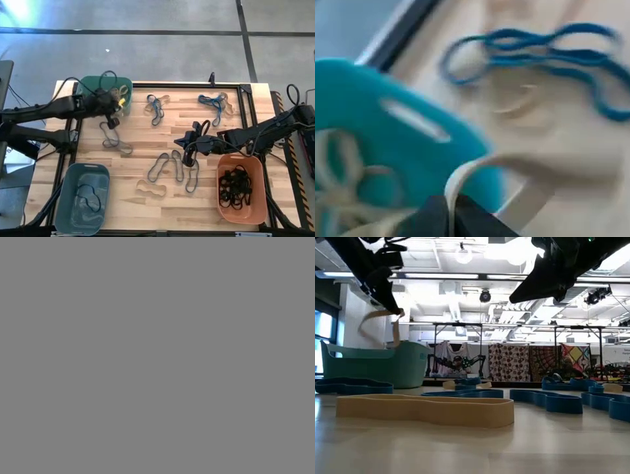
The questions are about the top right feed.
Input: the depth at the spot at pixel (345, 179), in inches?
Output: 11.6 inches.
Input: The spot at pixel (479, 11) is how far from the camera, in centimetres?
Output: 39.8 centimetres.
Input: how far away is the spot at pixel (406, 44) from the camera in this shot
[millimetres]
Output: 390 millimetres.
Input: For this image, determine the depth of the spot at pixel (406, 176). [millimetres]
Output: 308 millimetres.
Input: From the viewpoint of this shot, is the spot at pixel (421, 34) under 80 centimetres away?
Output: Yes.
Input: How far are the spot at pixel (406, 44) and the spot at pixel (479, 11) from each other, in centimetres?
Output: 8.6 centimetres.
